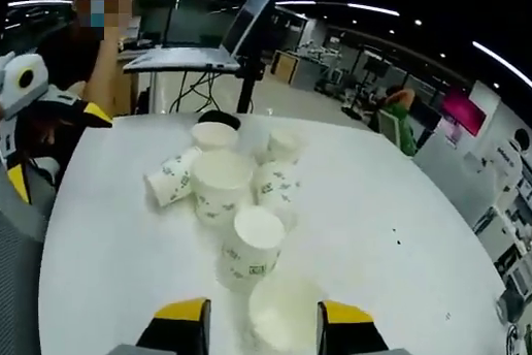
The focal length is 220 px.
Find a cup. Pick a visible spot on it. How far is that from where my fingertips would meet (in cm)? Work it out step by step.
Where the fingertips would meet: at (280, 283), depth ≈ 12.8 cm
Cup: at (221, 179), depth ≈ 24.5 cm
Ahead = object depth − fingertip depth = 24.5 − 12.8 = 11.7 cm
Right of the fingertips ≈ -5.8 cm
Down from the fingertips ≈ -7.3 cm
Straight-line distance = √(ahead² + right² + down²) = √(11.7² + (-5.8)² + (-7.3)²) = 15.0 cm
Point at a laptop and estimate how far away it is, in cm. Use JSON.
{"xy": [218, 60], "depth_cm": 43.8}
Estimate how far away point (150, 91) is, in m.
1.453
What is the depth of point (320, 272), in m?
0.285
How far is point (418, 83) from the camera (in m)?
3.362
